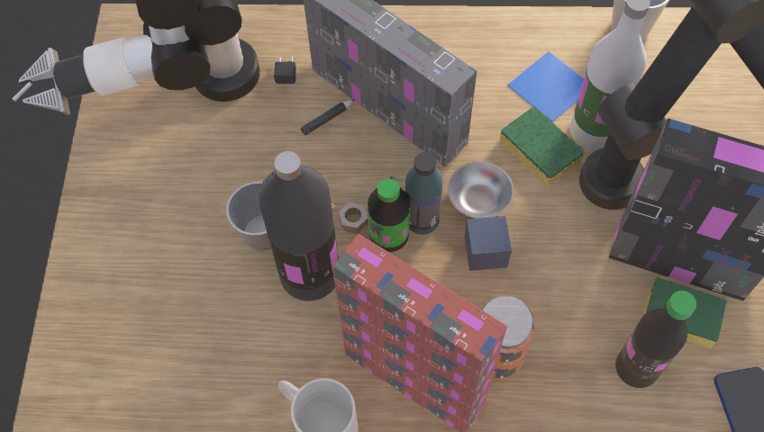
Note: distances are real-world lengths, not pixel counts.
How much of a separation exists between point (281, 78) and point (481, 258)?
1.475 ft

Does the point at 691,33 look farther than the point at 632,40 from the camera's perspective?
No

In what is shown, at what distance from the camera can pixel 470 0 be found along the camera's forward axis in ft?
8.240

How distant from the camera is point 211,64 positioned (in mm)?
1439

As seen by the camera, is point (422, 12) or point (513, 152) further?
point (422, 12)

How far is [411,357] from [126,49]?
63.2 cm

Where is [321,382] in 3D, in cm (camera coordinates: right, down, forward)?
(-7.7, 21.3, 118.3)

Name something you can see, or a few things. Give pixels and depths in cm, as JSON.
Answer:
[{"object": "bottle", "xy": [424, 193], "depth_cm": 126.9}]

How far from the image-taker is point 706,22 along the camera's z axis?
1.069 meters

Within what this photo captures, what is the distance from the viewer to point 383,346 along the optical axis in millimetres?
1143

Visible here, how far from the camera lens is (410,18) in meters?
1.564

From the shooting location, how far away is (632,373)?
122.9 cm

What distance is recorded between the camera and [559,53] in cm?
152.6

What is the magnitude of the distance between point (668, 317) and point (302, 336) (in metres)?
0.499

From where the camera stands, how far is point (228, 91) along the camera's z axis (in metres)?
1.463

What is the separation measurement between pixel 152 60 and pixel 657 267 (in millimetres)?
786

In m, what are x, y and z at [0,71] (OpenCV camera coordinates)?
(-0.995, -0.377, 2.424)

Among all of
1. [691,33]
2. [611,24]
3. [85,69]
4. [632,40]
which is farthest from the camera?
[611,24]
